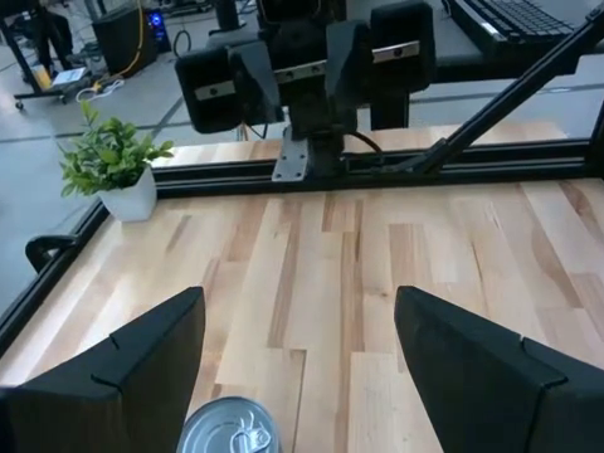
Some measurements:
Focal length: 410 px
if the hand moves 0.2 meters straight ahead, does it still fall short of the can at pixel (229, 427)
no
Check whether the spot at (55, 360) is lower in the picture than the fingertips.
yes
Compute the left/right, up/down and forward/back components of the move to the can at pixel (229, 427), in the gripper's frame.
left 4.0 centimeters, down 21.3 centimeters, forward 16.4 centimeters
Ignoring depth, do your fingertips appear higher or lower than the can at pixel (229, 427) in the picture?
higher
